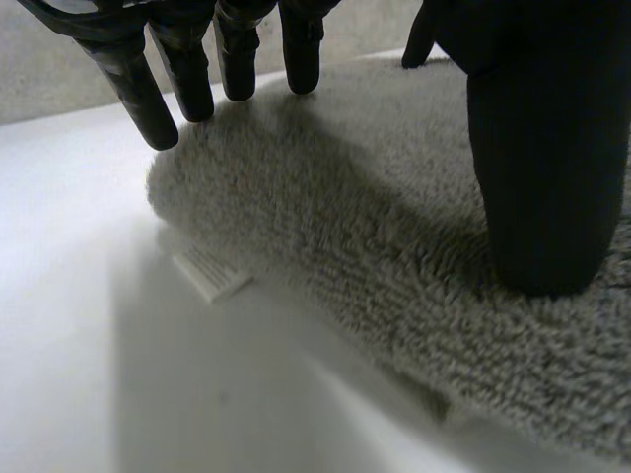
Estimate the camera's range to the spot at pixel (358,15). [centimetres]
71.8 cm, roughly.

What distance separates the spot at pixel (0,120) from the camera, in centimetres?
I'd say 52.7 cm.

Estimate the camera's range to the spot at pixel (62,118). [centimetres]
52.8 cm from the camera.

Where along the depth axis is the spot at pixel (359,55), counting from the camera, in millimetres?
Looks like 752 mm.

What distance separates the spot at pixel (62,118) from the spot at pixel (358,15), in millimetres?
My estimate is 532 mm.

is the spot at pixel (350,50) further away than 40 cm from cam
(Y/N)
Y

